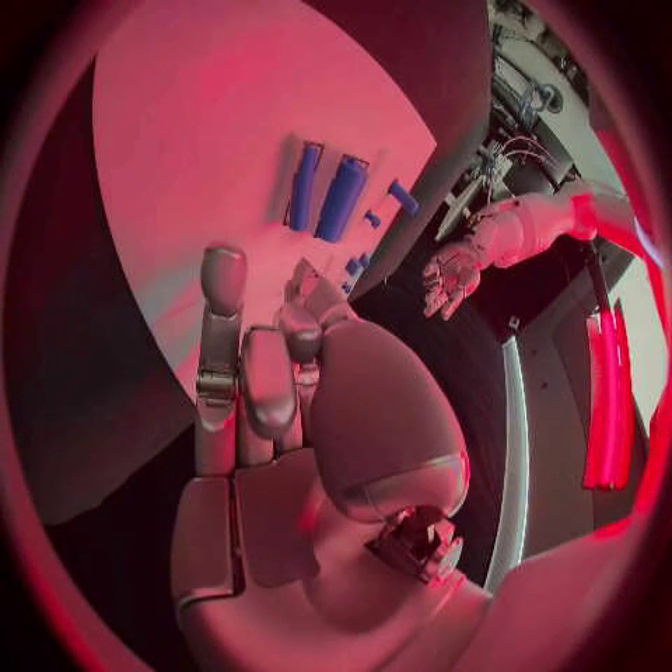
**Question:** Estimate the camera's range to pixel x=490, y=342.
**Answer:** 186.6 cm

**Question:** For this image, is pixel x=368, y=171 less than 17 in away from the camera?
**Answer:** Yes

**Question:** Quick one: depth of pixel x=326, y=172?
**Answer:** 12.9 cm

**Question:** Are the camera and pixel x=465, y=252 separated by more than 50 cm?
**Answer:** No

